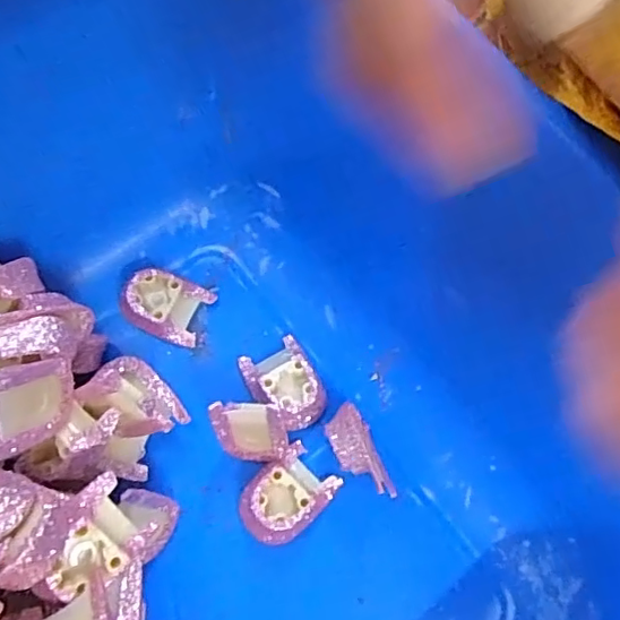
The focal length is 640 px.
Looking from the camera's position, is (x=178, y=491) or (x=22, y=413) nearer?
(x=22, y=413)

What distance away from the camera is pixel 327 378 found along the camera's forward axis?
0.404m

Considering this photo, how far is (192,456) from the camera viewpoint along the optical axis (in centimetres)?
37.6

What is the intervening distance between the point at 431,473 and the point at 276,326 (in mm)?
131

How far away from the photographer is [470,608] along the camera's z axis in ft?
1.208

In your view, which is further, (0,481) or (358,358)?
(358,358)

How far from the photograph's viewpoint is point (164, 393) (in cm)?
37.4

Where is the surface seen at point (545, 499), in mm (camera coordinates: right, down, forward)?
(135, 108, 368)

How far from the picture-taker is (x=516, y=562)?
0.375 metres

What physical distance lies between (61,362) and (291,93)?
189 millimetres

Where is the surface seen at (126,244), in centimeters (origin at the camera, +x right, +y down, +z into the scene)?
(-11.5, -4.1, 40.1)

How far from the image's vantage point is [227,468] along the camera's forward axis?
1.245 ft

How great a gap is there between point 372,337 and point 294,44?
175mm

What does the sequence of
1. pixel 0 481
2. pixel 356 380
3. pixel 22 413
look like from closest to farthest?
pixel 0 481 < pixel 22 413 < pixel 356 380

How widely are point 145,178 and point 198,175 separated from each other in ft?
0.107

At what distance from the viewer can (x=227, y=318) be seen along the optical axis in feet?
1.341

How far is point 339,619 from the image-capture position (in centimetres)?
36.2

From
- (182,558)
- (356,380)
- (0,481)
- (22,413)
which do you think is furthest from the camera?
(356,380)

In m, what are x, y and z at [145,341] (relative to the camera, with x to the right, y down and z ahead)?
(-0.102, 0.019, 0.397)

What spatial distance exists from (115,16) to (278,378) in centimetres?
21.3

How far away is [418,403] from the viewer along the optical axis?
1.283 ft

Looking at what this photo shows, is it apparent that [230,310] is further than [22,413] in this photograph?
Yes

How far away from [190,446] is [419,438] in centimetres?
13.6
